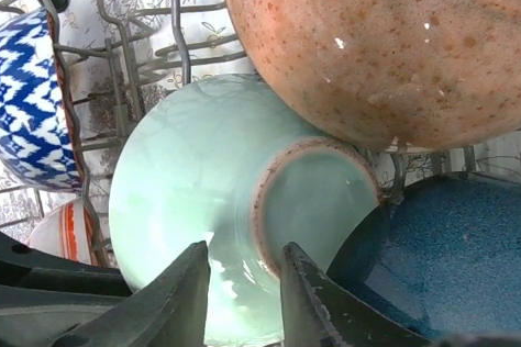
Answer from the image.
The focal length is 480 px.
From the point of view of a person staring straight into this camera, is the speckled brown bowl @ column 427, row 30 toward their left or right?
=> left
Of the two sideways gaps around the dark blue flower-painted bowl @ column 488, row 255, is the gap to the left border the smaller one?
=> no
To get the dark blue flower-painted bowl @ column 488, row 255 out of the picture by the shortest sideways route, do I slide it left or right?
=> right
